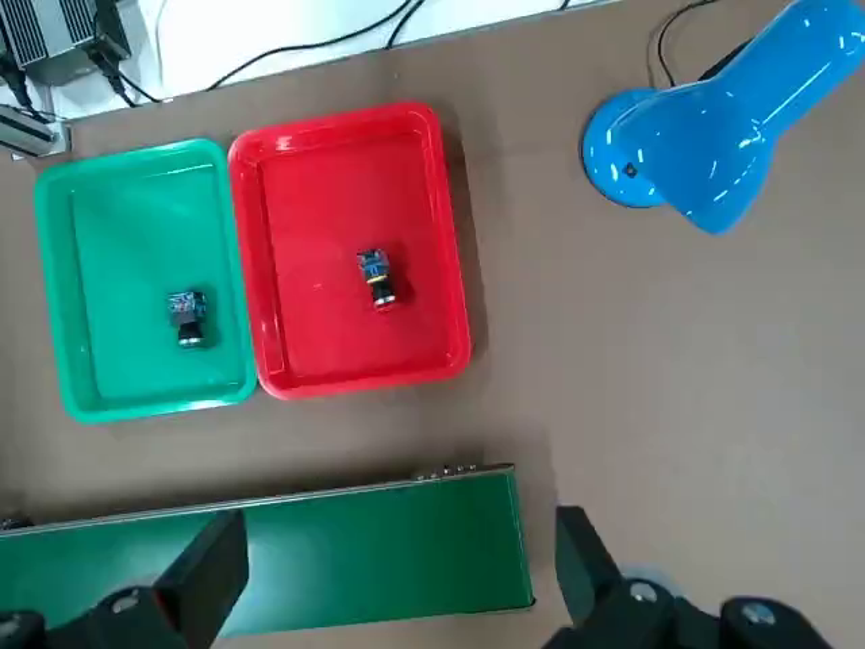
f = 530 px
Distance of the red tray at pixel (331, 188) relative to the green tray at pixel (137, 223), in cm?
26.4 centimetres

The red tray at pixel (331, 188): how wide, in cm?
26.0 centimetres

